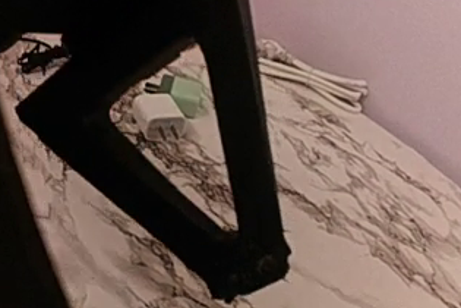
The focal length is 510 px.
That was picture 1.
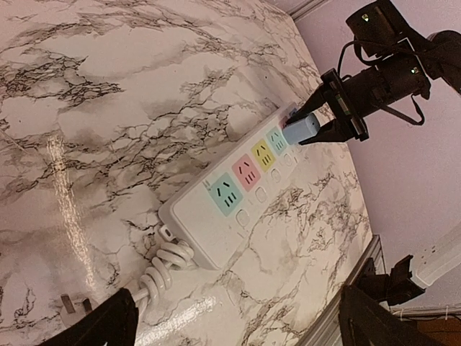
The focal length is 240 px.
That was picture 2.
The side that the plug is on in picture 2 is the right.
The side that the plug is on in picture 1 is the left.
